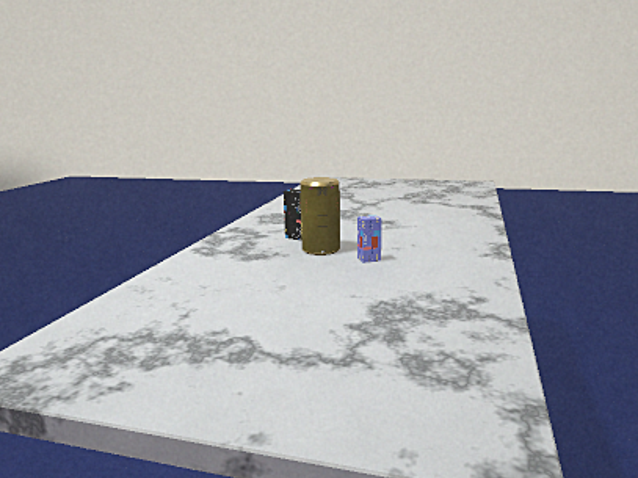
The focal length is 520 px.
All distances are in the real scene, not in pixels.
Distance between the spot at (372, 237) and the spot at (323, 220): 86 millimeters
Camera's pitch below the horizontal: 16°
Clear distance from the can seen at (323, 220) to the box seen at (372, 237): 46 millimeters
